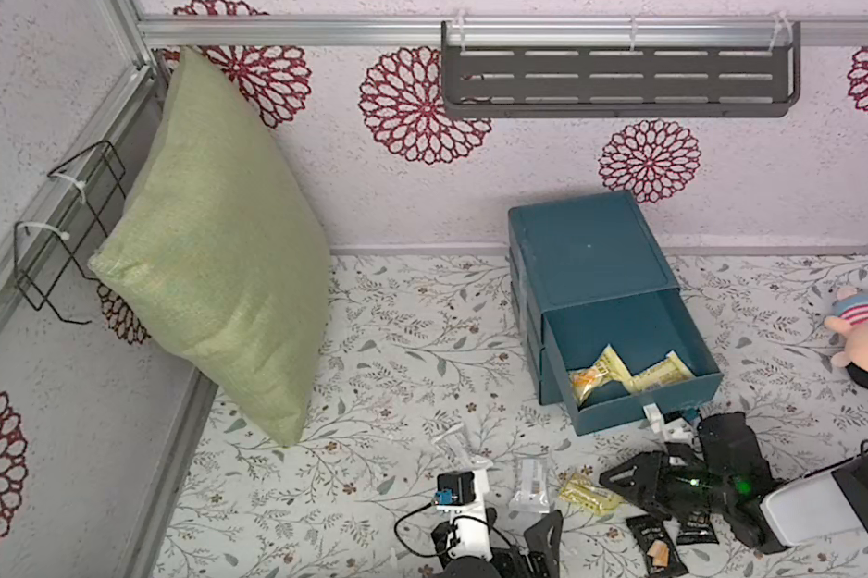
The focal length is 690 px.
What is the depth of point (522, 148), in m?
1.13
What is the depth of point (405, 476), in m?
0.96
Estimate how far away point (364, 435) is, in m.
1.01
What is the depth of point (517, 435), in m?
1.01
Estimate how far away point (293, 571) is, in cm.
87.8
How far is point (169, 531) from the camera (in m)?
0.92
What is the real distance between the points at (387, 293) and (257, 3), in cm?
47.7
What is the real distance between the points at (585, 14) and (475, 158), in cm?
29.9
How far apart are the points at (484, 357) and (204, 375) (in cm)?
40.6
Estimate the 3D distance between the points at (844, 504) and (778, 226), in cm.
80.7
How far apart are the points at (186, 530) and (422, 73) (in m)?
0.72
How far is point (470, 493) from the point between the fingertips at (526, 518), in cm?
12.5
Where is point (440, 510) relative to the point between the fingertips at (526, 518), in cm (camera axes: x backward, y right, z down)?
10.2, -8.5, -3.7
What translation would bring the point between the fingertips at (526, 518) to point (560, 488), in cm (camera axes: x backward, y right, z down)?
-14.6, 4.6, 0.2
